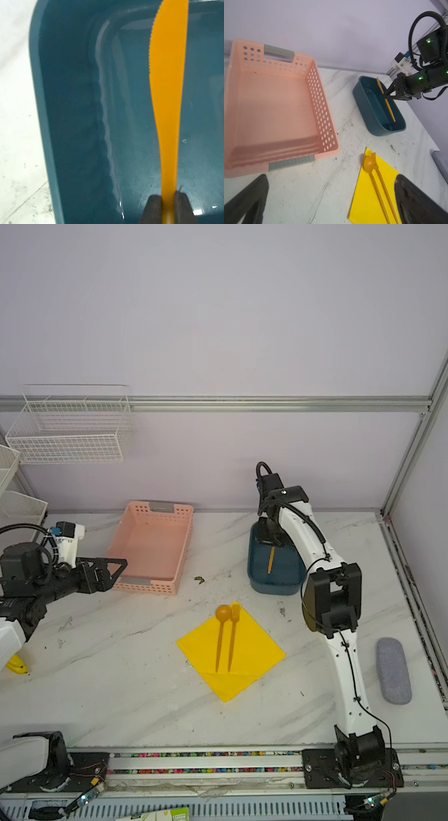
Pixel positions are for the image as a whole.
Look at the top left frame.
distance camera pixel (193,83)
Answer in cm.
Its depth is about 16.0 cm.
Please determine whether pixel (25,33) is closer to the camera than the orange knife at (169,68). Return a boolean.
False
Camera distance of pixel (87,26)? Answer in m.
0.154 m.
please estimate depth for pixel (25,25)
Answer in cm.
Somewhere near 19.4 cm.
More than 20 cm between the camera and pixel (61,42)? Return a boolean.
False
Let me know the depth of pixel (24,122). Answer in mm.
The depth is 214 mm.
